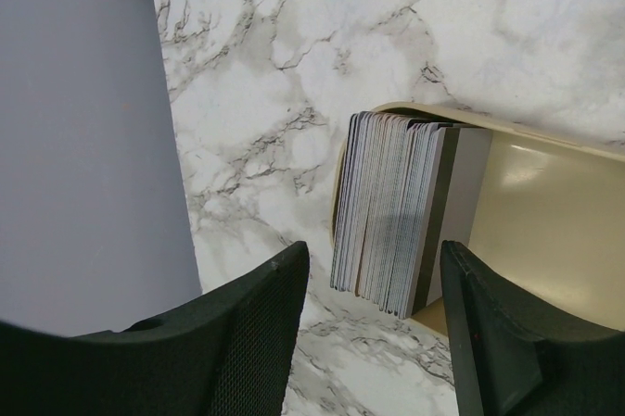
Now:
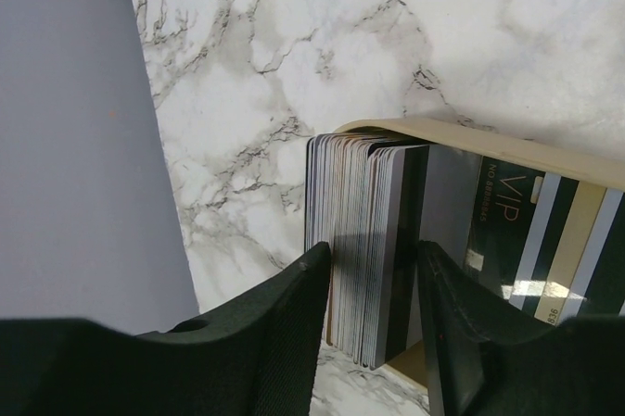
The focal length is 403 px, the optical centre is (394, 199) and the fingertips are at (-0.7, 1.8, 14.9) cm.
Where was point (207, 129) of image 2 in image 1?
[223, 120]
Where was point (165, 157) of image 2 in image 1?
[177, 148]
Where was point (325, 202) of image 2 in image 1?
[363, 175]
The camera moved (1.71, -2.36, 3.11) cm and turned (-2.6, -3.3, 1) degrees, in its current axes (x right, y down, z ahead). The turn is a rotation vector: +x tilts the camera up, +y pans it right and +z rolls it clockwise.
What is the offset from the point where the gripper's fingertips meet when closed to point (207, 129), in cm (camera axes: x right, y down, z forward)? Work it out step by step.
In image 1: (223, 120)
Lens distortion: small
Without the rotation = (223, 120) rotated by (2.6, 3.3, -1) degrees = (247, 106)
Parallax in x = 247 − 207 = 40 px
Pixels from centre = 247 − 394 = -147 px
Depth = (focal length × move right − pixels from centre × move ahead) / parallax = (403 × 1.71 − (-147) × 3.11) / 40 = (689.13 − (-457.17)) / 40 = 1146.3 / 40 = 28.7 cm
Right of the camera ≈ -13.5 cm
Down from the camera ≈ -5.1 cm
From the fingertips = (right, down, depth) − fingertips = (-13.5, -5.1, 28.7) − (-0.7, 1.8, 14.9) = (-12.8, -6.9, 13.8) cm
Between the fingers? no
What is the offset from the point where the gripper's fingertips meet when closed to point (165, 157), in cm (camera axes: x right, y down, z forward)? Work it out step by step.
In image 1: (177, 148)
Lens distortion: small
Without the rotation = (177, 148) rotated by (2.6, 3.3, -1) degrees = (204, 135)
Parallax in x = 204 − 165 = 39 px
Pixels from centre = 204 − 394 = -190 px
Depth = (focal length × move right − pixels from centre × move ahead) / parallax = (403 × 1.71 − (-190) × 3.11) / 39 = (689.13 − (-590.9)) / 39 = 1280.03 / 39 = 32.8 cm
Right of the camera ≈ -18.8 cm
Down from the camera ≈ -3.4 cm
From the fingertips = (right, down, depth) − fingertips = (-18.8, -3.4, 32.8) − (-0.7, 1.8, 14.9) = (-18.1, -5.2, 17.9) cm
Between the fingers? no
